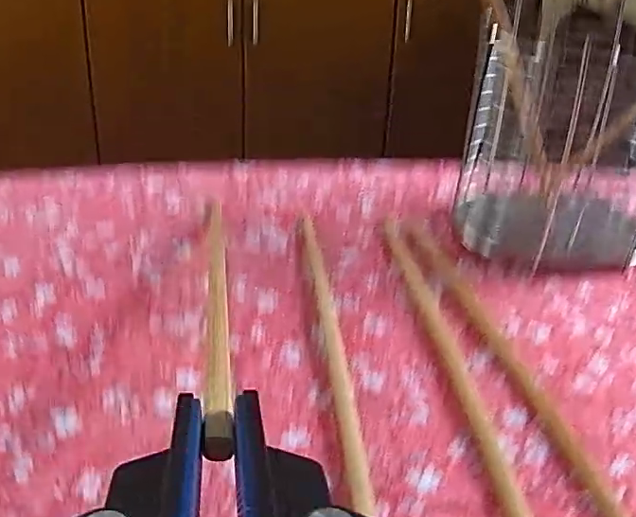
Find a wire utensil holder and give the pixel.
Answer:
(570,143)

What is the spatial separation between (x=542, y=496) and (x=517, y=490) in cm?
1.3

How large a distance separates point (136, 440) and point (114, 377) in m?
0.04

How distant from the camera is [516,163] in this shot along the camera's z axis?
0.31m

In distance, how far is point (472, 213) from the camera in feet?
1.12

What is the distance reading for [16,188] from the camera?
1.199 feet

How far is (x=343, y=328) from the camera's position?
0.915 feet

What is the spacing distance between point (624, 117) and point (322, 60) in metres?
1.18

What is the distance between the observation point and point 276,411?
23.3 cm

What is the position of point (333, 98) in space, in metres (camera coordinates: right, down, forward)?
(0.047, -0.404, 1.455)

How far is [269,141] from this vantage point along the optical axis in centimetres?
149.1

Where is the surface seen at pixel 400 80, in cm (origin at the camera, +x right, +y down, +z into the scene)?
(22.4, -45.6, 146.2)

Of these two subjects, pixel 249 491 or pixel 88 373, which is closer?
pixel 249 491

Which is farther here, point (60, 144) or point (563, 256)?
point (60, 144)

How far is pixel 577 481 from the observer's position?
210mm

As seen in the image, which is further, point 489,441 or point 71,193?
point 71,193

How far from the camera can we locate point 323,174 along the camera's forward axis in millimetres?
411

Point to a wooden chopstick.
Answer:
(217,313)

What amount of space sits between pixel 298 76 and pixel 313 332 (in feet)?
4.03
